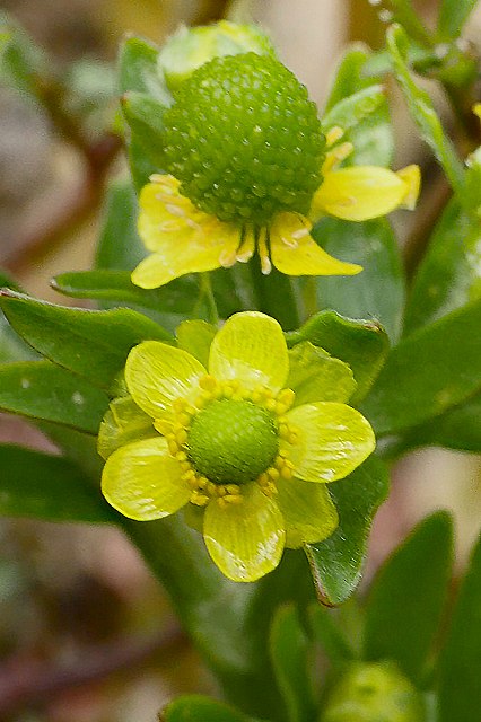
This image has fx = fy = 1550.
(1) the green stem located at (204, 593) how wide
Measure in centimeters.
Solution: 0.5
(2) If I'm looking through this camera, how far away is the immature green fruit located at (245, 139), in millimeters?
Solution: 55
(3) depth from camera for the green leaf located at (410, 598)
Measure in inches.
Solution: 2.6
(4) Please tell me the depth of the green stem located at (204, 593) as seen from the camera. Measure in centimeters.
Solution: 6.4
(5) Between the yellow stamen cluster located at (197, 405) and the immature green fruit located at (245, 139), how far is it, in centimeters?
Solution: 1.0
